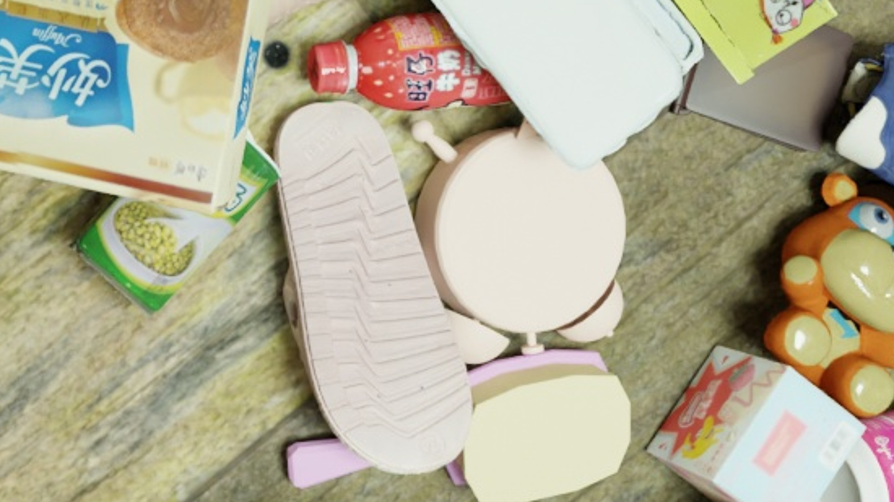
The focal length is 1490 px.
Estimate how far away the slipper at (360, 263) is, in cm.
93.6
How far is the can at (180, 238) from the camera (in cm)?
89.2
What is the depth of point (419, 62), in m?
0.899
